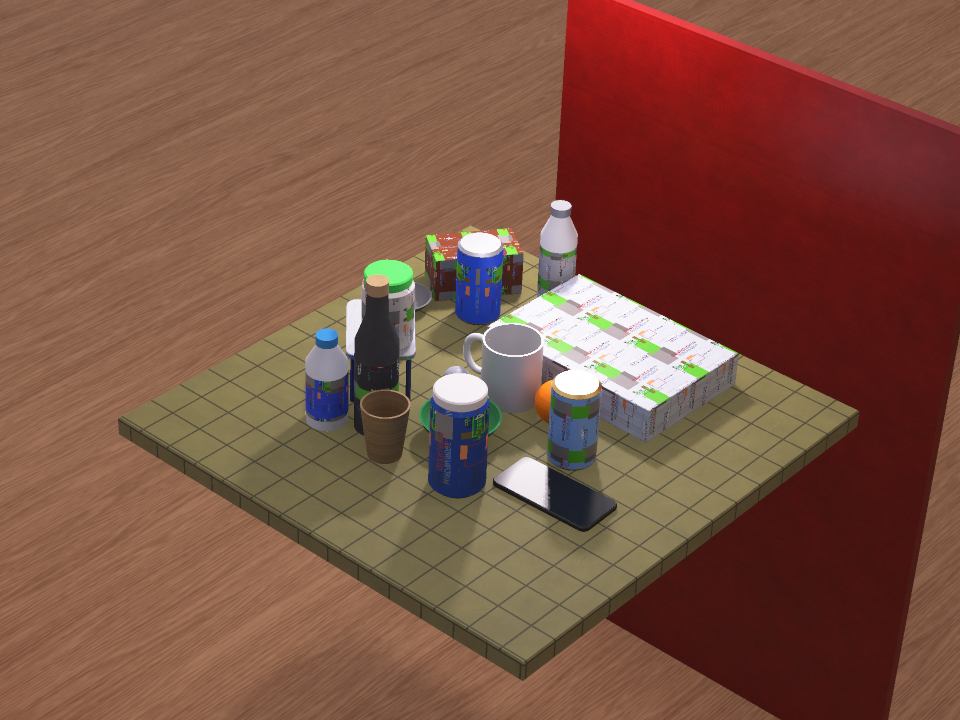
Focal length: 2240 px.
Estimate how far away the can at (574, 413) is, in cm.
300.2
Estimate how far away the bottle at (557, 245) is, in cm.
337.3
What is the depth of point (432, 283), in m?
3.304
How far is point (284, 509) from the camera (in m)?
2.874
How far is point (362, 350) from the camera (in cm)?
293.9
